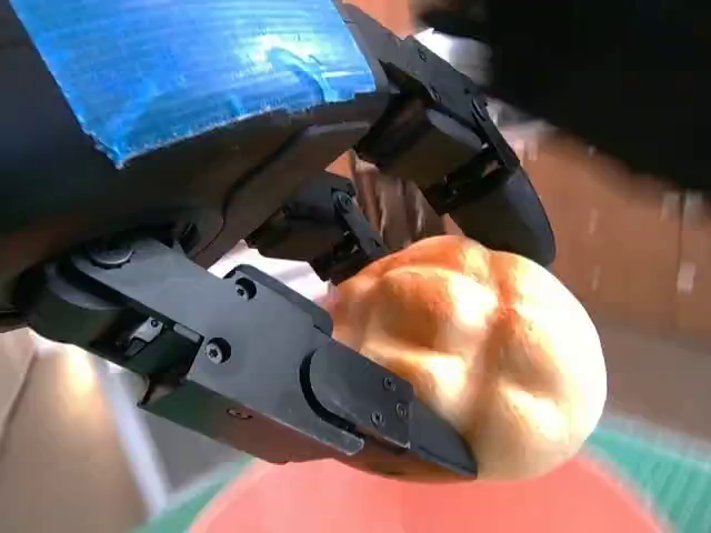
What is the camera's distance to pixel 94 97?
52 mm

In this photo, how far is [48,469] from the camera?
4.592 feet

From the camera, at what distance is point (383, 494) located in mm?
263

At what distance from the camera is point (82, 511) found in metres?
1.207

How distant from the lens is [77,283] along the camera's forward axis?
0.197 feet

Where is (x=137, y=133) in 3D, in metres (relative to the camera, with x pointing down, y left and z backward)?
(-0.017, 0.027, -0.053)

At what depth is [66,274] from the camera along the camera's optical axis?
60 millimetres

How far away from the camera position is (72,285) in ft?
0.196

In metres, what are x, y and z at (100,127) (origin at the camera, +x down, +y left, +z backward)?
(-0.017, 0.030, -0.052)

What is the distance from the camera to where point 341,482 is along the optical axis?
255mm

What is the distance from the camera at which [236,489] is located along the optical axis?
0.225 meters
